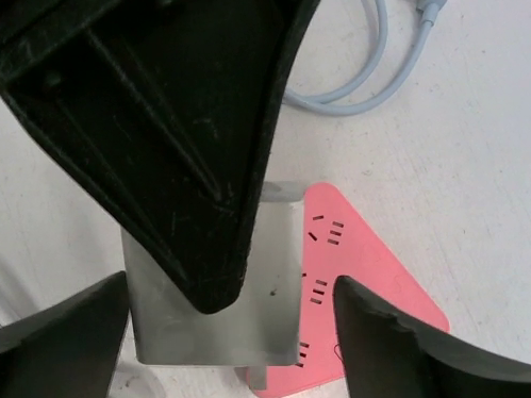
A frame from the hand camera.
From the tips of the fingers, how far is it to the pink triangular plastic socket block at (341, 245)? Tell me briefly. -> I'd put it at 5.9 inches.
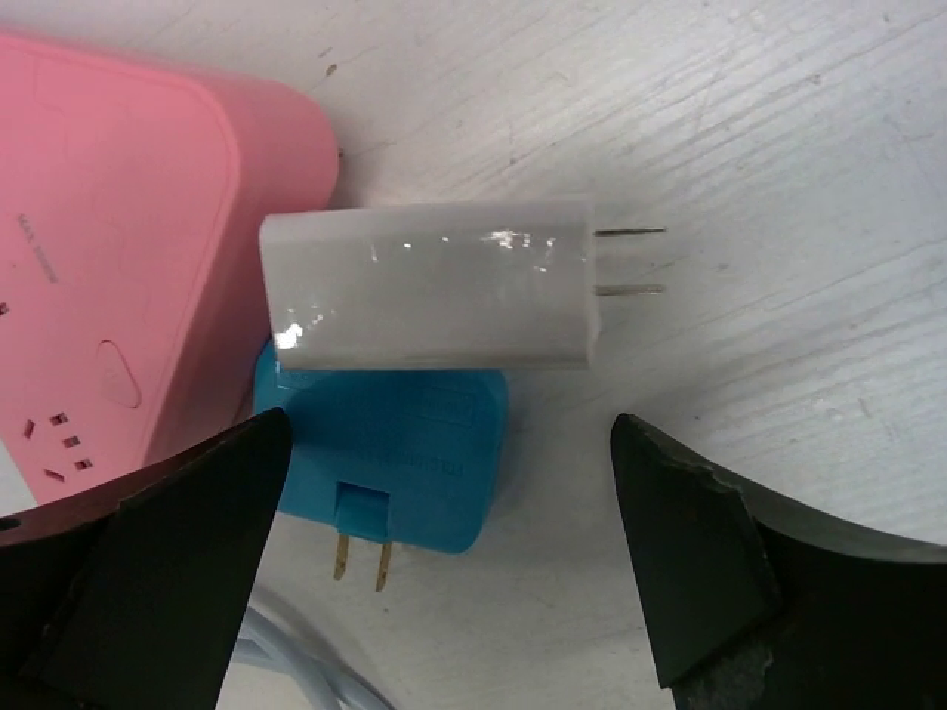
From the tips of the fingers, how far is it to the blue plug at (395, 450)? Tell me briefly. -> I'd put it at 0.6 inches.
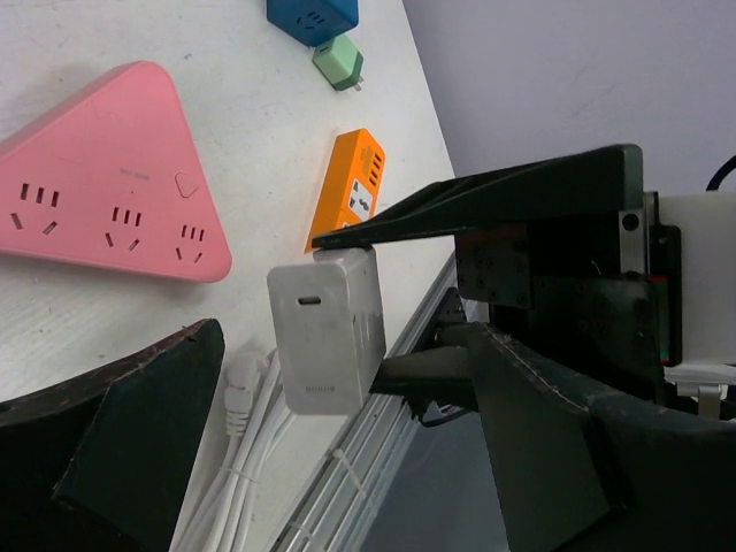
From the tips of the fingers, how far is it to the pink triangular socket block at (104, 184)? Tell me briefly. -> I'd put it at 6.5 inches.
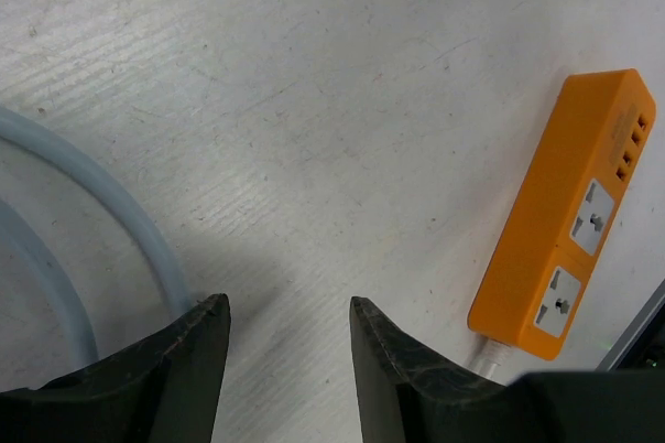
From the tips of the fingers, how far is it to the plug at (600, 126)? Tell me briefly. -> I'd put it at 7.6 inches.
